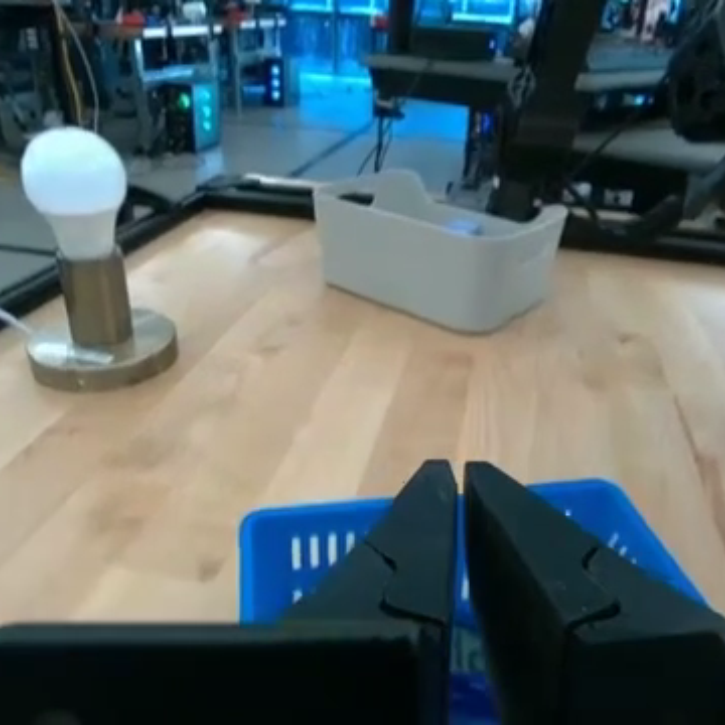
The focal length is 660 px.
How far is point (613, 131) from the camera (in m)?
1.053
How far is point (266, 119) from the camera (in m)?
5.104
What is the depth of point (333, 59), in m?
4.817
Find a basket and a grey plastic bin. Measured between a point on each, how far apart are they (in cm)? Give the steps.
Basket: pixel (297, 536), depth: about 24.5 cm
Grey plastic bin: pixel (450, 262), depth: about 50.1 cm
Difference across the image: about 16.5 cm
Depth difference = 50.1 - 24.5 = 25.6 cm
Straight-line distance = sqrt(difference across the image^2 + depth difference^2) = sqrt(16.5^2 + 25.6^2) = 30.5 cm
